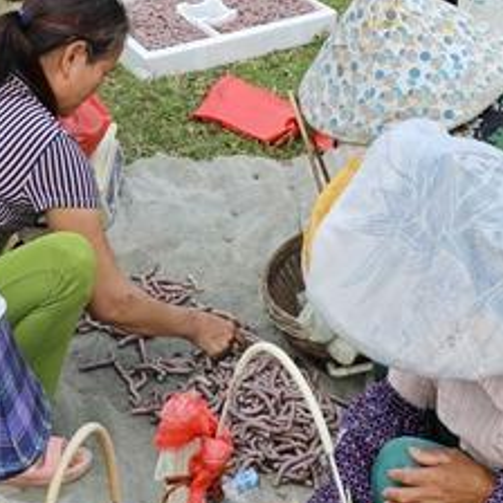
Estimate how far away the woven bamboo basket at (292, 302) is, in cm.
426.2
